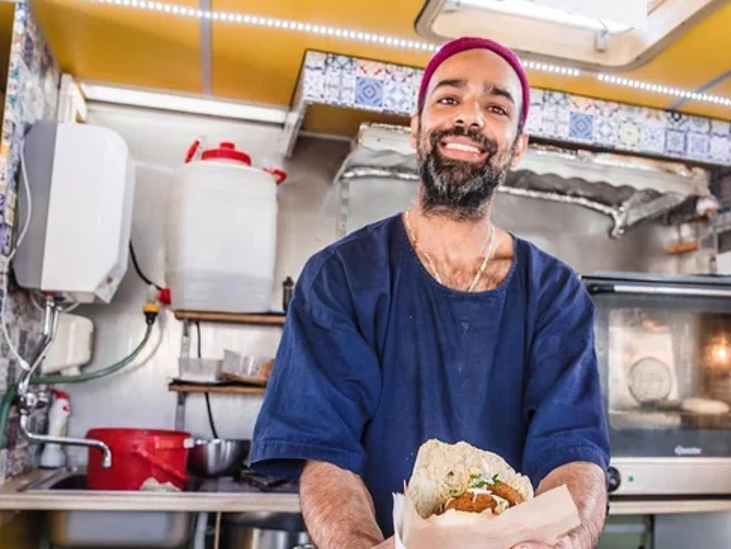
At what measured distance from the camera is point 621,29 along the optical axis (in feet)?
7.18

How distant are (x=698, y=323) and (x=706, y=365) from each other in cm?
16

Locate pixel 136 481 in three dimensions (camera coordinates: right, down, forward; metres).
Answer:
(-0.68, 0.62, 2.30)

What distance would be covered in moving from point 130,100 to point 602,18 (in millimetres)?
1899

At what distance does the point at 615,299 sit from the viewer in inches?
99.9

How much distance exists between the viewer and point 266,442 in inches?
48.6

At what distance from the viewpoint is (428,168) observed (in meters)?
1.37

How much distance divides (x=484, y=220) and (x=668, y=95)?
4.68 ft

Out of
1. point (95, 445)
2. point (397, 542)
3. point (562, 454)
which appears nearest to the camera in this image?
point (397, 542)

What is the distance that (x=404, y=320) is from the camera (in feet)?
4.46

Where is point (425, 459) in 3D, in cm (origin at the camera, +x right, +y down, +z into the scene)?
(8, 25, 101)

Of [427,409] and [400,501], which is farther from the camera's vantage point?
[427,409]

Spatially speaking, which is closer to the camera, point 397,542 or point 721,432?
point 397,542

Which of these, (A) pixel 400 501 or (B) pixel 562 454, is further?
(B) pixel 562 454

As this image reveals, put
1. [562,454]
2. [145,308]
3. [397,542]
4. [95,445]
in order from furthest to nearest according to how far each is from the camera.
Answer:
[145,308] → [95,445] → [562,454] → [397,542]

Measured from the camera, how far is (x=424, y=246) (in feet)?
4.74

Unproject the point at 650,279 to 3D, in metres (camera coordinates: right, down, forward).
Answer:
(0.99, 0.02, 2.53)

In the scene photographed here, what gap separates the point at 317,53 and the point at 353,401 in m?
1.42

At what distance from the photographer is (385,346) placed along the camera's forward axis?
53.2 inches

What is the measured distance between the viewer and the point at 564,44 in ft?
7.34

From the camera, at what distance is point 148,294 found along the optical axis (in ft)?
9.42

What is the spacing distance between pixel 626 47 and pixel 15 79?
1.76m

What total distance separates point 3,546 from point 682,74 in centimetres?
252
